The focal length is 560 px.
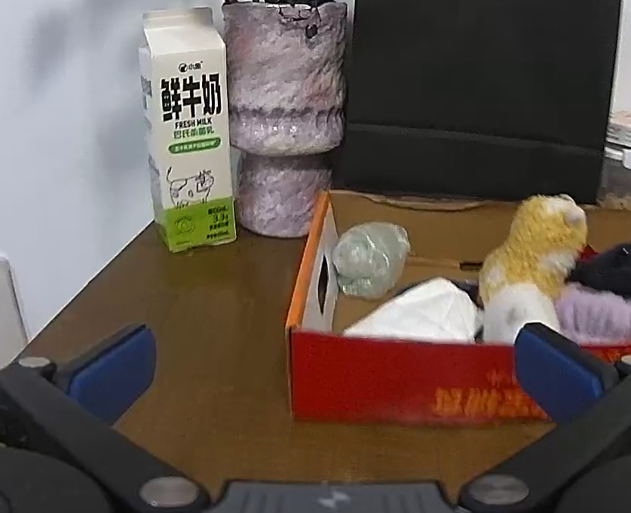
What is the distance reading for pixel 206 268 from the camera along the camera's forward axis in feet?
1.750

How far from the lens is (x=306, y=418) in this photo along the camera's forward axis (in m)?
0.354

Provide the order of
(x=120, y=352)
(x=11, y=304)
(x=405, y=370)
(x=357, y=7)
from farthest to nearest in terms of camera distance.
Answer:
(x=11, y=304), (x=357, y=7), (x=405, y=370), (x=120, y=352)

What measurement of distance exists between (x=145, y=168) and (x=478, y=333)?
497 millimetres

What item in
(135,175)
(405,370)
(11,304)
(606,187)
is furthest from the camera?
(11,304)

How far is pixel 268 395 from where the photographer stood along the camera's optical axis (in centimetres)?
37.6

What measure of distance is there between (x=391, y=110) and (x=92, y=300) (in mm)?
327

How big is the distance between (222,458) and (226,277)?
0.222 m

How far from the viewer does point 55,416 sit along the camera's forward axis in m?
0.078

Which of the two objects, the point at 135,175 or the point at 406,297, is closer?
the point at 406,297

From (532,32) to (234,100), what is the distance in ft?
0.958

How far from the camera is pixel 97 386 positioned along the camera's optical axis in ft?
0.365

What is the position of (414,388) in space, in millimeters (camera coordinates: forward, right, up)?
(328, 58, -80)

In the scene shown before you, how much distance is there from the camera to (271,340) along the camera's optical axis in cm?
43.4

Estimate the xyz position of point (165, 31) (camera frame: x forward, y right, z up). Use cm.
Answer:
(48.5, -14.3, 20.8)

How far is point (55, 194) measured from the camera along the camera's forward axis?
0.769m

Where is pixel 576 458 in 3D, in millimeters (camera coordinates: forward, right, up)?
(68, 35, -29)

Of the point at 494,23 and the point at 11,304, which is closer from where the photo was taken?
the point at 494,23

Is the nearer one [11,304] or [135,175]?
[135,175]

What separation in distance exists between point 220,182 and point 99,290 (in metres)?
0.160

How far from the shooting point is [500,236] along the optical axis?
51.7 centimetres

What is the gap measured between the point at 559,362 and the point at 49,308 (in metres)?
0.912

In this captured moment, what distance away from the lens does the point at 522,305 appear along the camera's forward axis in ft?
1.182
